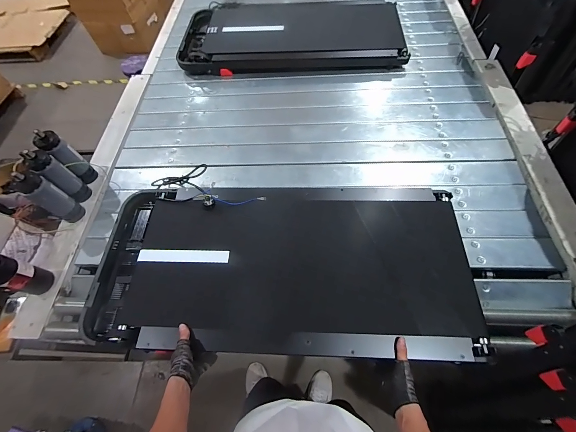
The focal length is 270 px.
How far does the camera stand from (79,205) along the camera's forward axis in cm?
92.6

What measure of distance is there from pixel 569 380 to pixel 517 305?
11.10 inches

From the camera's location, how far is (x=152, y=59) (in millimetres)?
1383

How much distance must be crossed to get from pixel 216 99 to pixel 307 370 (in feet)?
4.34

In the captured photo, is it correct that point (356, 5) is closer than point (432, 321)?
No

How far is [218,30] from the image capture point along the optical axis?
1328 mm

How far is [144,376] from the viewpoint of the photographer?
1.31m

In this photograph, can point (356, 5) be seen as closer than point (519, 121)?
No

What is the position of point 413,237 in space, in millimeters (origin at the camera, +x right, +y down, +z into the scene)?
(367, 63, 792)

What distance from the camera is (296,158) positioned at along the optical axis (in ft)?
3.36

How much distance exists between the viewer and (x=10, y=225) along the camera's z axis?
2.588ft

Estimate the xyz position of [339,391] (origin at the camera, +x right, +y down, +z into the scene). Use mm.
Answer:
(234, 804, 1241)

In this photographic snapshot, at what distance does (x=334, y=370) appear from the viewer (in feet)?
4.21

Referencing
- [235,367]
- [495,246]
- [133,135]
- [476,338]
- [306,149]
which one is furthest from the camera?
[235,367]

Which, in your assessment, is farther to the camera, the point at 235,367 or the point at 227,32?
the point at 235,367

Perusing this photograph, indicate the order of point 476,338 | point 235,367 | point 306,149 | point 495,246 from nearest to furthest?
point 476,338, point 495,246, point 306,149, point 235,367

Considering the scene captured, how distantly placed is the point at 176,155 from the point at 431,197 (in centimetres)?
93.2

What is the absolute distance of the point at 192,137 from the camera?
3.618 ft

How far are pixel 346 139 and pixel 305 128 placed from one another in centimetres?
16.3

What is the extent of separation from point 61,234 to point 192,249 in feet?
1.58

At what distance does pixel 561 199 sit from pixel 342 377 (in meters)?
1.09

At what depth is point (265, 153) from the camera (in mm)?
1034

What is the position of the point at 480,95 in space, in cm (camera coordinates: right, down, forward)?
(77.5, -48.7, 109.5)
